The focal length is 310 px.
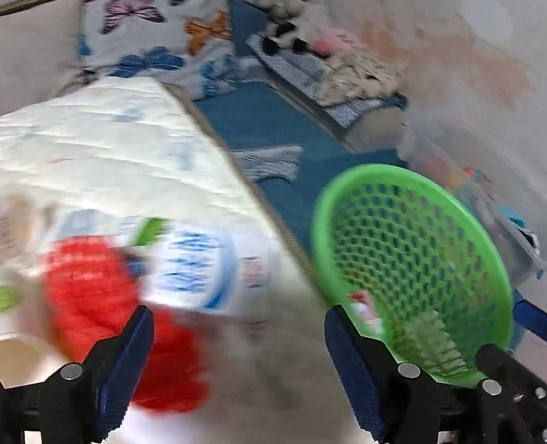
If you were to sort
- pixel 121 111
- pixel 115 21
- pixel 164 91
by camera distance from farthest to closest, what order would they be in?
pixel 115 21 > pixel 164 91 > pixel 121 111

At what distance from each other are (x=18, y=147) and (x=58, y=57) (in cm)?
70.1

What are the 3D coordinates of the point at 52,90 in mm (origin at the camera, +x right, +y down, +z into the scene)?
(-692, -436, 747)

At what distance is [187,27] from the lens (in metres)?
0.904

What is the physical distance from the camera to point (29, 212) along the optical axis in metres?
0.204

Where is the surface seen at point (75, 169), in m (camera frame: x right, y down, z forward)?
(-0.212, -0.059, 0.283)

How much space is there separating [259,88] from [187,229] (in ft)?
3.720

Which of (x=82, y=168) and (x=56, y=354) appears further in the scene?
(x=82, y=168)

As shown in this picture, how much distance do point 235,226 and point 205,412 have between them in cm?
15.6

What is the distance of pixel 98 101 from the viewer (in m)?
0.384

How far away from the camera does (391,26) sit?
0.871 m

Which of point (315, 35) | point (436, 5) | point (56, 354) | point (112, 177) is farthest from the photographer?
point (315, 35)

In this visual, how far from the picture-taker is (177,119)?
373 mm

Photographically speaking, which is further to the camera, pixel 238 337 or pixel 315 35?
pixel 315 35

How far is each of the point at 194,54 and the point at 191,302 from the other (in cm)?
104.4

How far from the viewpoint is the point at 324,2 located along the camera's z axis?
983 mm

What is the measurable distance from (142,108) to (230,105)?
2.378ft

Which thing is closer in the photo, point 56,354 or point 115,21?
point 56,354

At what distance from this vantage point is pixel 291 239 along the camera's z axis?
0.289 m

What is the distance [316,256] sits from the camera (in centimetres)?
25.8

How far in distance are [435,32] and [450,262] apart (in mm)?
786

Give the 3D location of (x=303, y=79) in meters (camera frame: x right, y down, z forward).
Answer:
(0.118, -0.505, 1.028)

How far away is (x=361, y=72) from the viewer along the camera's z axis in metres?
0.862
